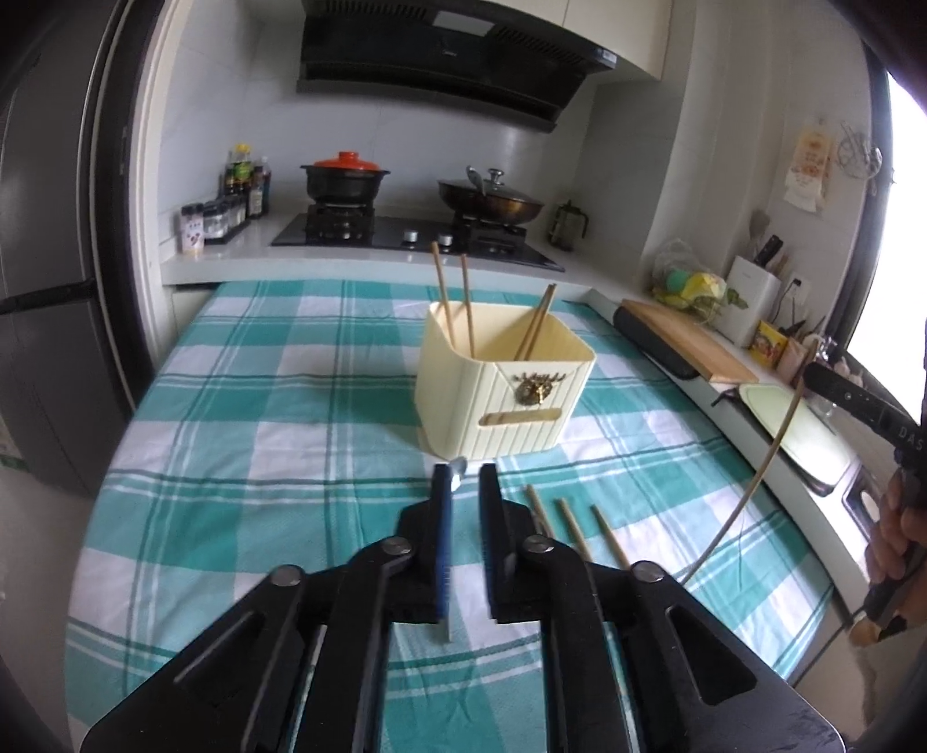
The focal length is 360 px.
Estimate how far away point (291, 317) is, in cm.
54.9
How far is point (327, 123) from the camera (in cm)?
89.1
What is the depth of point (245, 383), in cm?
39.4
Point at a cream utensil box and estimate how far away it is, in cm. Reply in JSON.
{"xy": [484, 406], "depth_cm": 32.8}
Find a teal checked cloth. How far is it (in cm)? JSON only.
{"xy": [275, 443], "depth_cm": 33.2}
